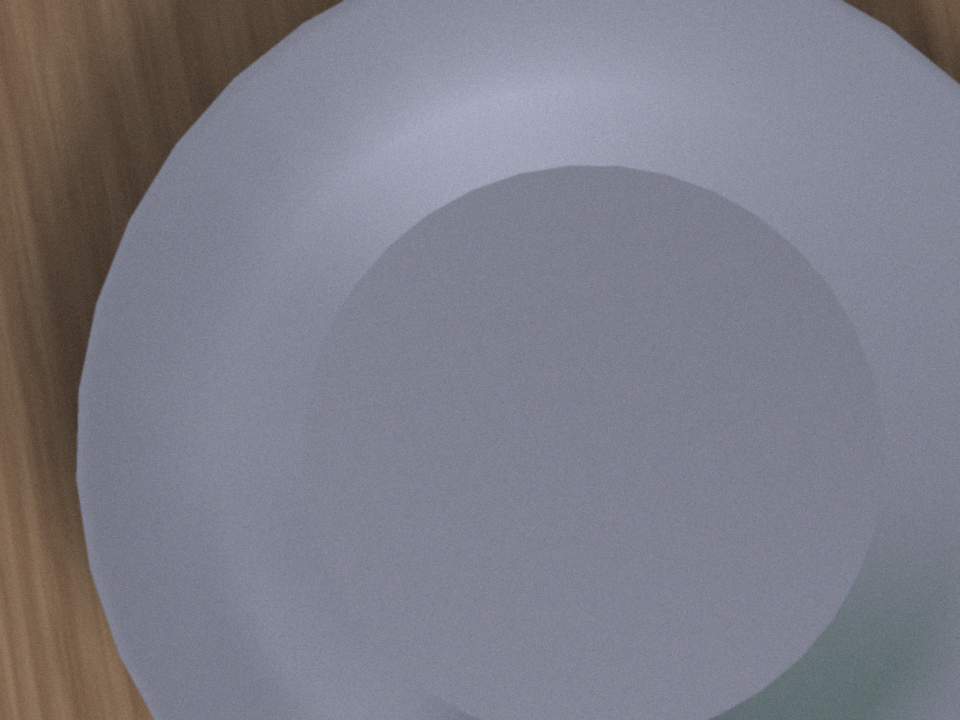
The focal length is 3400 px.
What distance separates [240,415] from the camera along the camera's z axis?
2.563 feet

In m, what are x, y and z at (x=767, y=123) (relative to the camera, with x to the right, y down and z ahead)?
(0.067, -0.055, 0.791)

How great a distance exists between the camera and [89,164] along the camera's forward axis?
0.80m

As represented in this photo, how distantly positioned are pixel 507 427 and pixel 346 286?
0.05 m

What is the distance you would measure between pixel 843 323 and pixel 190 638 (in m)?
0.17

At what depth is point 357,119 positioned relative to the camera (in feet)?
2.58

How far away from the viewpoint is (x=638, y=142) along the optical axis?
79.5 cm

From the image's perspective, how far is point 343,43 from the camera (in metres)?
0.78

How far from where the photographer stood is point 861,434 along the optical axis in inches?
30.93

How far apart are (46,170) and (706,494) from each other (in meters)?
0.17

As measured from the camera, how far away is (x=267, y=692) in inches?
30.16

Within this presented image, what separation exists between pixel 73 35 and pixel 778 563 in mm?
208

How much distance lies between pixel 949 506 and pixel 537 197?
0.12 metres

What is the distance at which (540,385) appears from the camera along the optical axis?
2.583ft

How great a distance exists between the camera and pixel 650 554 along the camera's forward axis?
2.562ft

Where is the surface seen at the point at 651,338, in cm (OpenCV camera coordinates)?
(4.0, -0.5, 78.9)

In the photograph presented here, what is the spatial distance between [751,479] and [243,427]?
11.8 centimetres

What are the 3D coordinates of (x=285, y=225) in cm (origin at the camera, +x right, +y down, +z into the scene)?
(-4.5, -3.1, 78.6)
